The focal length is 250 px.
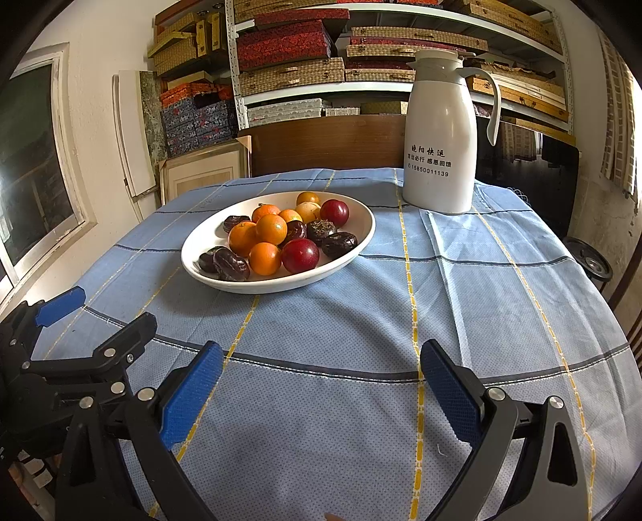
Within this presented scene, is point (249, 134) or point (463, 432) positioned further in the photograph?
point (249, 134)

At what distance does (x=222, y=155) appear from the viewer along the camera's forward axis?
1.12 m

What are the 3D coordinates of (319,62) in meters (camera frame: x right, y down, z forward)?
(-0.017, -0.977, 0.834)

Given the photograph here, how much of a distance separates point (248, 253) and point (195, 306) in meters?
0.09

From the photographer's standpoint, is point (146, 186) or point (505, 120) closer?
point (505, 120)

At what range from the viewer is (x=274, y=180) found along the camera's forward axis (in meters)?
0.61

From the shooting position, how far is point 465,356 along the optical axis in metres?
0.17

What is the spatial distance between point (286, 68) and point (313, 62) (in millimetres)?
130

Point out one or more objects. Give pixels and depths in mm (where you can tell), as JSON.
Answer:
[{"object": "white plate", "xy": [193, 261]}, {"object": "white thermos jug", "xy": [439, 136], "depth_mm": 318}]

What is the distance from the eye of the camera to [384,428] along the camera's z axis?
0.14 metres

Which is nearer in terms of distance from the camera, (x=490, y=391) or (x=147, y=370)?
(x=490, y=391)

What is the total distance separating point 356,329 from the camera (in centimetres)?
20.7

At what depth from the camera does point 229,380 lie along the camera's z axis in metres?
0.17

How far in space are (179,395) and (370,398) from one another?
0.431 ft

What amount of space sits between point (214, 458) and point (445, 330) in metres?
0.21

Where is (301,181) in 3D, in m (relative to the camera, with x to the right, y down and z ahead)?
(-0.052, -0.225, 0.577)

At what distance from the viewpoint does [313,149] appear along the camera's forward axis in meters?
1.10

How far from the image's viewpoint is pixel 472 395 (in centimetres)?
6.6
